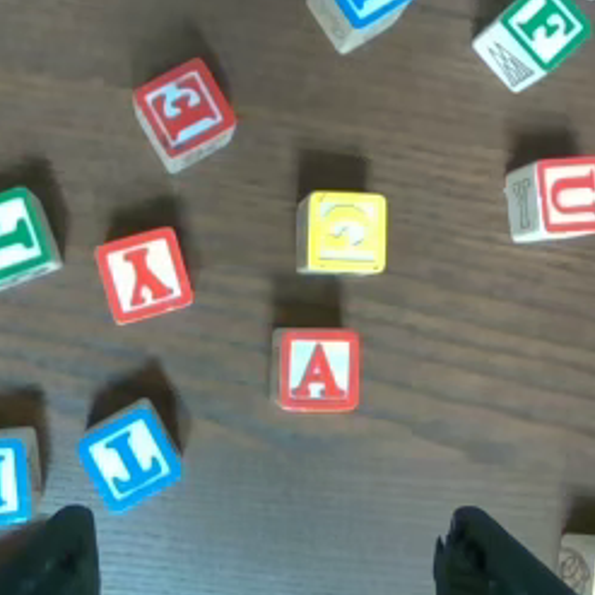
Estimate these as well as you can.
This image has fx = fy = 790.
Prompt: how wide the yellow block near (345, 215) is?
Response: 3.0 centimeters

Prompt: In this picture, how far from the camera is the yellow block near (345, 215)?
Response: 30.1 centimeters

